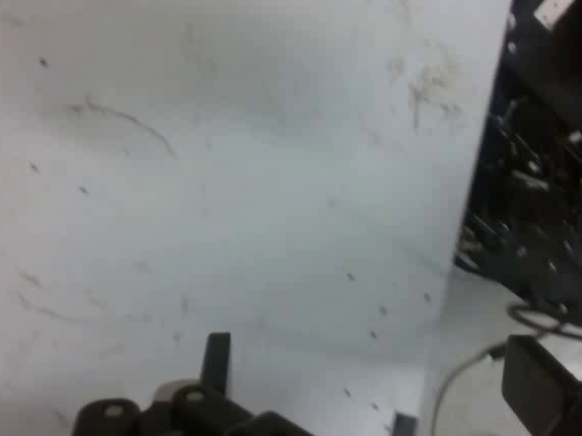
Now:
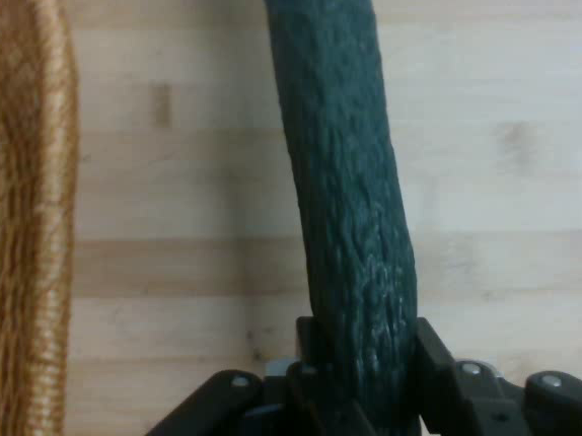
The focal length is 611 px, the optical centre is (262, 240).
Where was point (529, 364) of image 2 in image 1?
out of view
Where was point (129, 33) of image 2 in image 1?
out of view
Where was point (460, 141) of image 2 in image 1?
out of view
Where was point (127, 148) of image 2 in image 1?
out of view
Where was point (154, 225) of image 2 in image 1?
out of view
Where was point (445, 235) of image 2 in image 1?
out of view
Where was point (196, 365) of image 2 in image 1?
out of view
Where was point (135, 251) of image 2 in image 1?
out of view
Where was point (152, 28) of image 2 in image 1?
out of view
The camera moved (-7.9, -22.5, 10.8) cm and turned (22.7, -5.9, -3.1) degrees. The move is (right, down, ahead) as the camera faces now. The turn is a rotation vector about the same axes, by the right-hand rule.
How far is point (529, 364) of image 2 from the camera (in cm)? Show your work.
In image 1: out of view, so can't triangulate
Depth by eye ≈ 24.6 cm
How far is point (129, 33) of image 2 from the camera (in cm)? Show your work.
In image 1: out of view, so can't triangulate
Depth by eye ≈ 27.5 cm
